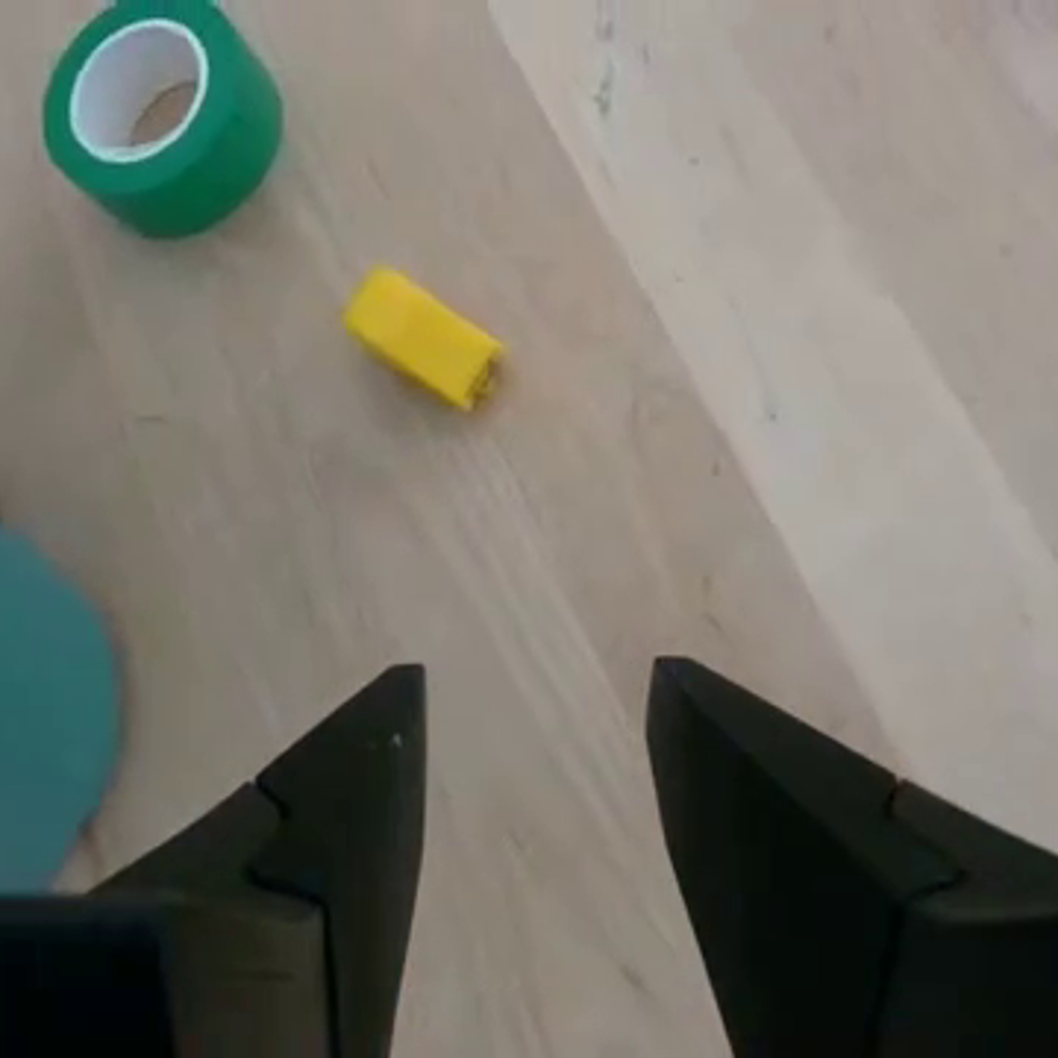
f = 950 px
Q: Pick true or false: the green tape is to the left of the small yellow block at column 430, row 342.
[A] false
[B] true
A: B
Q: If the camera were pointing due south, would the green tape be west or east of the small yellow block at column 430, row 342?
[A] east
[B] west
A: A
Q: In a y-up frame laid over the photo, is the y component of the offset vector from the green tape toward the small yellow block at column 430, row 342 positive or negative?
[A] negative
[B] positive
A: A
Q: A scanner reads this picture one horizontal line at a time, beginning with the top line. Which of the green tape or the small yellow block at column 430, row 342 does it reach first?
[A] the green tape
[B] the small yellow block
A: A
